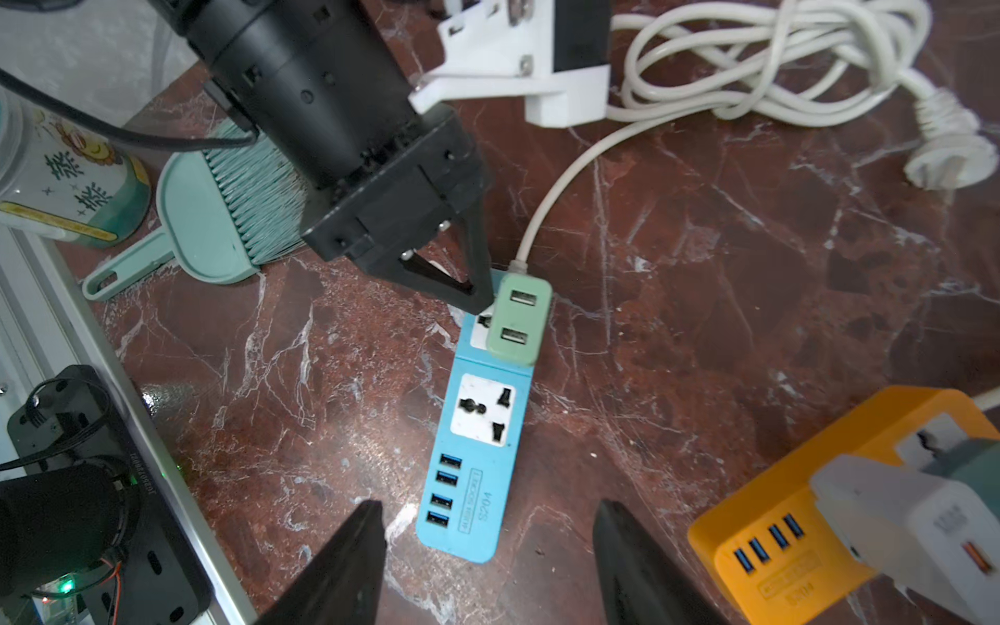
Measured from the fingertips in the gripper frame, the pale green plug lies 13 millimetres to the right, 10 millimetres up and 88 millimetres forward.
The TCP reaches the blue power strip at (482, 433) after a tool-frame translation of 5 millimetres to the left, 64 millimetres down and 95 millimetres forward.
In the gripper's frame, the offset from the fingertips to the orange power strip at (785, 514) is 157 millimetres to the right, 85 millimetres down and 62 millimetres forward.
